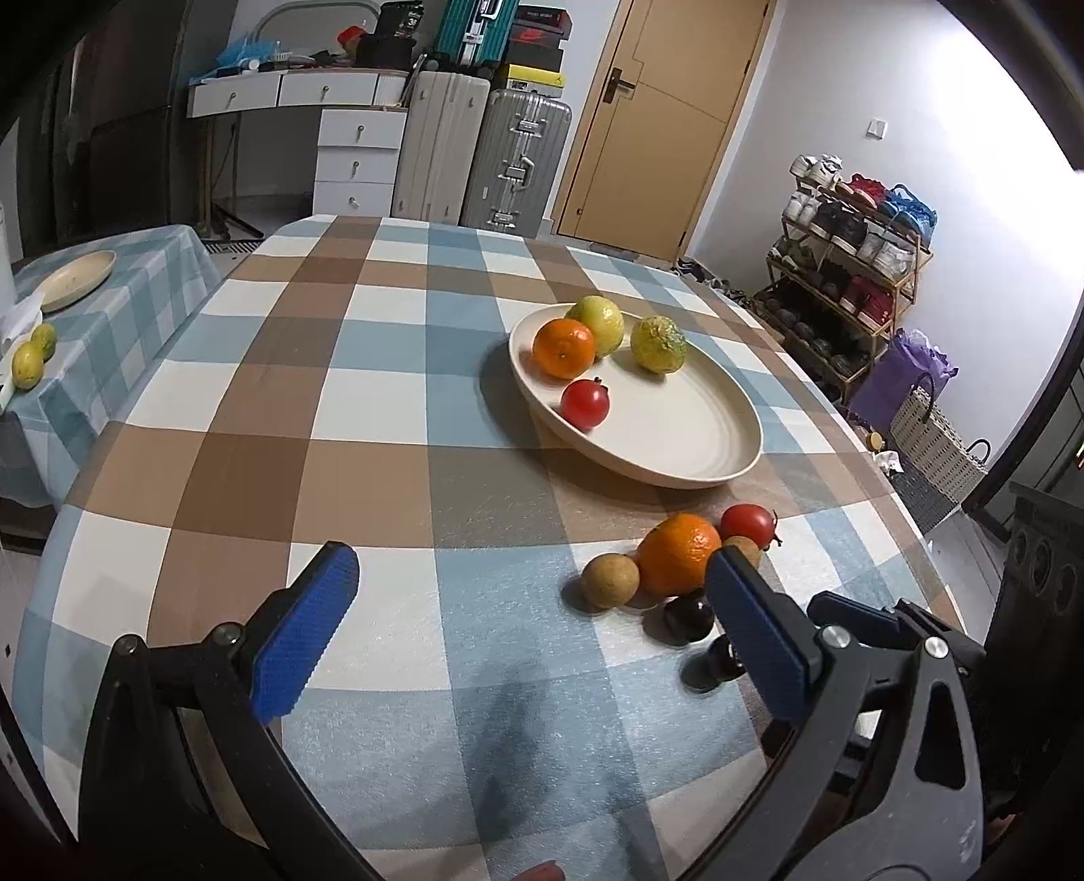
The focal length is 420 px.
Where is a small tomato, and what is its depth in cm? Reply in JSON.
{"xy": [585, 402], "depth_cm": 24.6}
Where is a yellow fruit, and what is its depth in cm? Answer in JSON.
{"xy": [600, 324], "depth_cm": 30.2}
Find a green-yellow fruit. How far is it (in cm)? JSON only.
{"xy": [659, 344], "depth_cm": 31.5}
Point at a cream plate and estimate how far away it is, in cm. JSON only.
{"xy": [685, 434], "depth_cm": 28.9}
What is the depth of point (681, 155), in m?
2.100
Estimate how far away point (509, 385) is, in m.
0.284
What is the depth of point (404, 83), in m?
1.204
